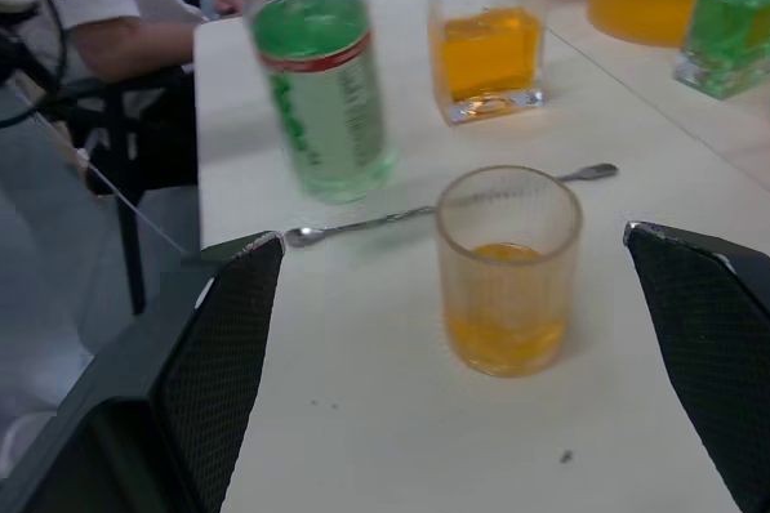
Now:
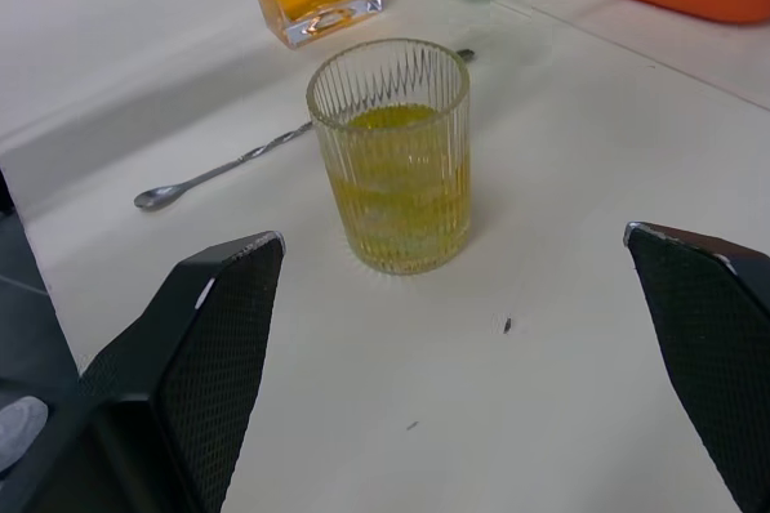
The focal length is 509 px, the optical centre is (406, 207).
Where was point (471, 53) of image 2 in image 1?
[613, 168]
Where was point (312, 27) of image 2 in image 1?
[472, 111]
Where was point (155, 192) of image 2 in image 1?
[302, 231]
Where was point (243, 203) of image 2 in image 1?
[368, 262]
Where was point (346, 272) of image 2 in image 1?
[434, 354]
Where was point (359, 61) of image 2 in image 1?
[490, 180]
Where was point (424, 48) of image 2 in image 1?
[547, 183]
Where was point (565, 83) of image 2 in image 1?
[701, 223]
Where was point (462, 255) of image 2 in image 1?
[541, 373]
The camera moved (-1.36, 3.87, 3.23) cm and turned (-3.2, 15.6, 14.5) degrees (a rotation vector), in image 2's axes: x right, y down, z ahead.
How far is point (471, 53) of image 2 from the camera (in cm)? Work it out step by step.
Same point in image 1: (613, 168)
Lens distortion: small
Without the rotation = (613, 168) rotated by (3.2, -15.6, -14.5) degrees = (448, 112)
Parallax in y = 112 - 53 = 59 px
Pixels from centre = 112 - 207 = -95 px
Depth = (focal length × move down - pixels from centre × move ahead) / parallax = (509 × 3.87 - (-95) × 3.23) / 59 = (1969.83 - (-306.85)) / 59 = 2276.68 / 59 = 38.6 cm
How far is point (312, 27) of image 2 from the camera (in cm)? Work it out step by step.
Same point in image 1: (472, 111)
Lens distortion: small
Without the rotation = (472, 111) rotated by (3.2, -15.6, -14.5) degrees = (303, 84)
Parallax in y = 84 - 27 = 57 px
Pixels from centre = 84 - 207 = -123 px
Depth = (focal length × move down - pixels from centre × move ahead) / parallax = (509 × 3.87 - (-123) × 3.23) / 57 = (1969.83 - (-397.29)) / 57 = 2367.12 / 57 = 41.5 cm
